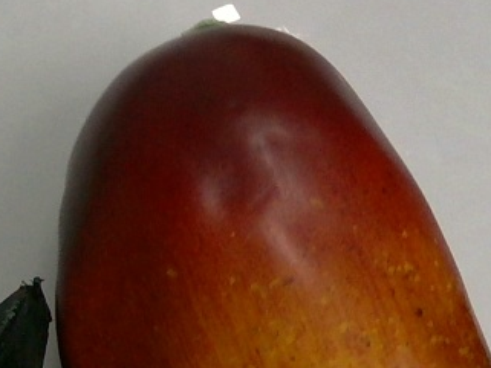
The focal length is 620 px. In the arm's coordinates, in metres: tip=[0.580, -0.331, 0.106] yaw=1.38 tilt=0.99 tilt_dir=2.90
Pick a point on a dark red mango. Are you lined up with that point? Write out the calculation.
Dark red mango: pixel (285, 293)
Going straight down, the gripper lands at: (292, 292)
Gap right in the image: about -0.005 m
Gap up in the image: about -0.006 m
Image right, in the arm's axes = (cos(yaw), sin(yaw)) = (cos(1.38), sin(1.38)) = (0.190, 0.982)
Image up, in the arm's axes = (-sin(yaw), cos(yaw)) = (-0.982, 0.190)
Move = gap right * image right + gap up * image up = -0.005 * (0.190, 0.982) + (-0.006) * (-0.982, 0.190) = (0.005, -0.006) m
Target = tip + move = (0.580, -0.331) + (0.005, -0.006) = (0.585, -0.337) m
Length of the move = sqrt(0.005^2 + (-0.006)^2) = 0.008 m
Lined up (within 0.02 m)? 0.008 < 0.02, so yes
